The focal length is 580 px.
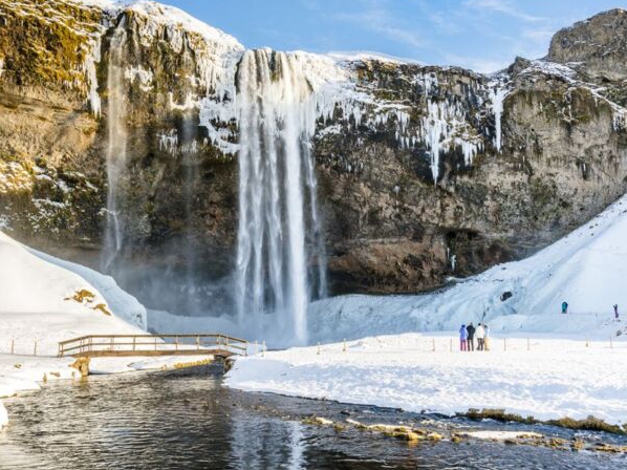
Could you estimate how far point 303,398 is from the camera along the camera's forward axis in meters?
20.7

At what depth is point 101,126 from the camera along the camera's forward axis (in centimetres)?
4734

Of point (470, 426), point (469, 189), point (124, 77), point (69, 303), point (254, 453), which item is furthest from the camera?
point (469, 189)

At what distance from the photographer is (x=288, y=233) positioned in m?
53.0

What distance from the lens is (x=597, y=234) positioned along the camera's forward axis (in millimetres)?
50843

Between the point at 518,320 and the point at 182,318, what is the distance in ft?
113

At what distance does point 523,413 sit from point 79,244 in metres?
44.3

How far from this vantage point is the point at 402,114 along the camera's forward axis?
5313 cm

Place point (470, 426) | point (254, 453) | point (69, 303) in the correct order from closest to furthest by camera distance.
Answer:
1. point (254, 453)
2. point (470, 426)
3. point (69, 303)

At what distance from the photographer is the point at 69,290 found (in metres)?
39.3

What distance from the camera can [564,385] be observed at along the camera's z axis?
17493 mm

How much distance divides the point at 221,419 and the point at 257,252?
1398 inches

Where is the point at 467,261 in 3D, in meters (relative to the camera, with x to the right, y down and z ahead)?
(15.57, 2.70, 58.27)

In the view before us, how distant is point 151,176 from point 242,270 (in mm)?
11411

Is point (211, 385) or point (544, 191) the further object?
point (544, 191)

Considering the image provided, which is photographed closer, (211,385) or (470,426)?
(470,426)

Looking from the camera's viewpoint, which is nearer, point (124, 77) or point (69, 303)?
point (69, 303)

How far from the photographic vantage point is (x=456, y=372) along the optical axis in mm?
20413

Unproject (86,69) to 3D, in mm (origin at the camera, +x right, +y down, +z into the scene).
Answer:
(-17528, -12771, 45556)

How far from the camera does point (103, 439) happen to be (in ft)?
45.8

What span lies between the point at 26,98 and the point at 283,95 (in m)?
19.8

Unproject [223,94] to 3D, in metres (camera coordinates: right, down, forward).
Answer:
(-7.43, -11.63, 48.55)

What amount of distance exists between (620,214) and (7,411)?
51288mm
